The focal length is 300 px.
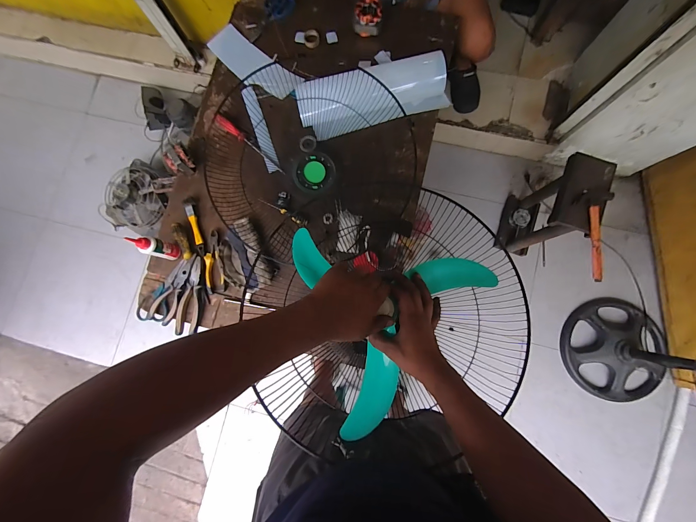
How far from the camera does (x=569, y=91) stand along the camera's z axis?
1294 millimetres

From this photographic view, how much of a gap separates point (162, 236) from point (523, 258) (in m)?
1.44

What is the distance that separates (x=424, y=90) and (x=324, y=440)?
2.720 ft

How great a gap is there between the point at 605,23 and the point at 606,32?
0.126ft

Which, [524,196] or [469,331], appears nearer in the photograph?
[469,331]

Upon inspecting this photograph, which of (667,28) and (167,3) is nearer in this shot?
(667,28)

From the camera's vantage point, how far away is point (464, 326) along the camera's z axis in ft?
1.79

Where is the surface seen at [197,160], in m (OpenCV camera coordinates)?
(-0.409, -0.273, 0.800)

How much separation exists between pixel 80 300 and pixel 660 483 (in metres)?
2.72

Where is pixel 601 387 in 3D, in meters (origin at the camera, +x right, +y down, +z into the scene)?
(1.114, 0.559, 1.298)

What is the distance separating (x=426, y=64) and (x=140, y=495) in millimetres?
2572

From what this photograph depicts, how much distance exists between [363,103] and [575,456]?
1.68 m

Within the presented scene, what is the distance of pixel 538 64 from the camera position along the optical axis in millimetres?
1422

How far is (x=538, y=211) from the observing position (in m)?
1.36

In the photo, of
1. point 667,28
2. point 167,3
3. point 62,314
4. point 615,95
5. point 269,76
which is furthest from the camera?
point 62,314

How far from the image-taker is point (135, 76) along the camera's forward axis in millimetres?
1489

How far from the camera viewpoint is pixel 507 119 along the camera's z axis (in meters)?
1.33

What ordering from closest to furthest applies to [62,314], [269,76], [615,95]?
[269,76]
[615,95]
[62,314]

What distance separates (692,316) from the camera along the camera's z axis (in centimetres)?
124.4

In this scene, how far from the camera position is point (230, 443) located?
1362mm

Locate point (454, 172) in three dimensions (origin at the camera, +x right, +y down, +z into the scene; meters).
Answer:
(0.517, -0.430, 1.434)

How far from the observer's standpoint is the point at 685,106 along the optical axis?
38.75 inches

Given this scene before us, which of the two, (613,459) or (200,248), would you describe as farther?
(613,459)
